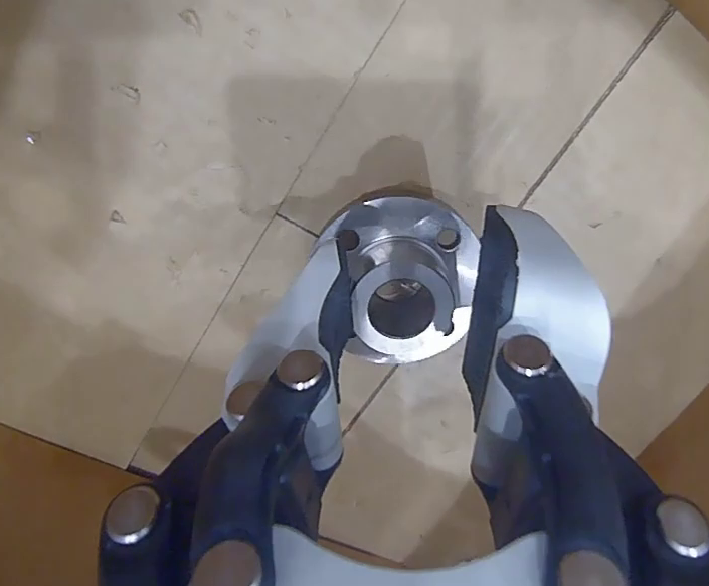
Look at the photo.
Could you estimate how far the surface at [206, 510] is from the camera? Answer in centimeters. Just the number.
7.2

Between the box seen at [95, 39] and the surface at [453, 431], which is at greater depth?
surface at [453, 431]

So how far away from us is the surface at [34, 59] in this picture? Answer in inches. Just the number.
4.9

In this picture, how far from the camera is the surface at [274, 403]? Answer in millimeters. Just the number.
86

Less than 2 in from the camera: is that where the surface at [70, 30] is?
Nope

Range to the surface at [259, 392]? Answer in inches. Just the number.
3.6

